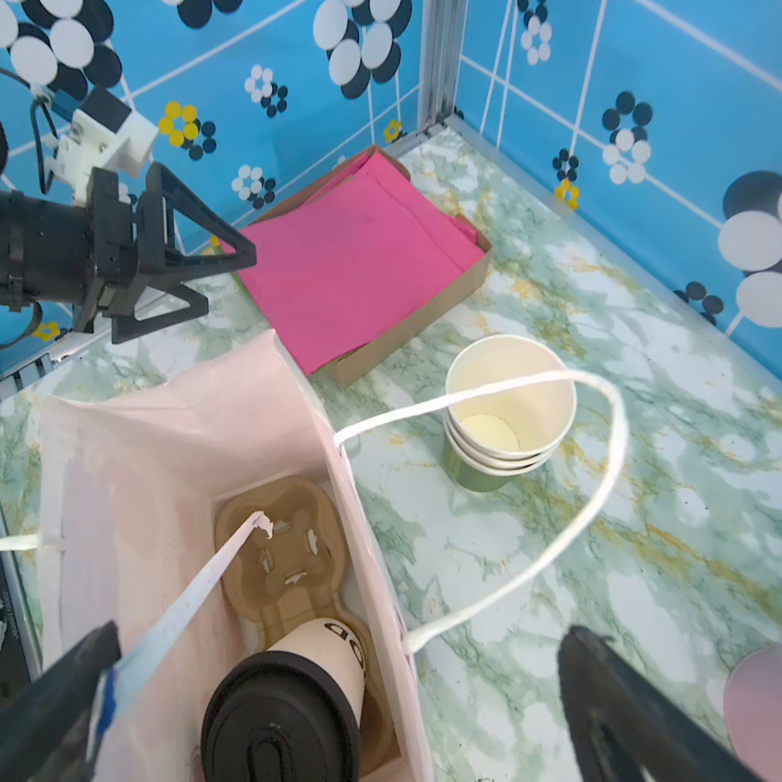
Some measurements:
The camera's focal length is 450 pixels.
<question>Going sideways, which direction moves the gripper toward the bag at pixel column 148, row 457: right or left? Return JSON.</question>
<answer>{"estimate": "left"}</answer>
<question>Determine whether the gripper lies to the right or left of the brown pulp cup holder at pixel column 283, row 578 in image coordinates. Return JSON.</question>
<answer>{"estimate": "right"}</answer>
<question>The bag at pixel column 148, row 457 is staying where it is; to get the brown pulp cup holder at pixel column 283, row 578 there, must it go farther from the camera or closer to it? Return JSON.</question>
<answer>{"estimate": "closer"}</answer>
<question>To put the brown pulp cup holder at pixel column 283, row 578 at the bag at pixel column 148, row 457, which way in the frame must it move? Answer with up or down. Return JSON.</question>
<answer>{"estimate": "up"}</answer>
